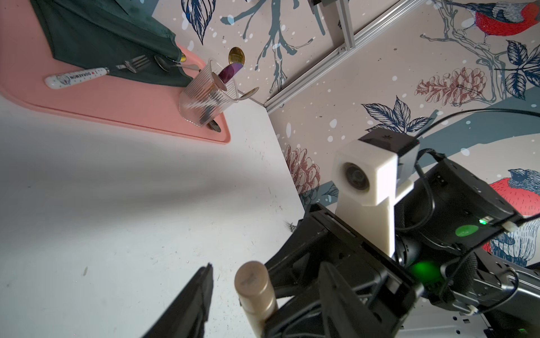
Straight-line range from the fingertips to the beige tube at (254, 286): 1.2 centimeters.
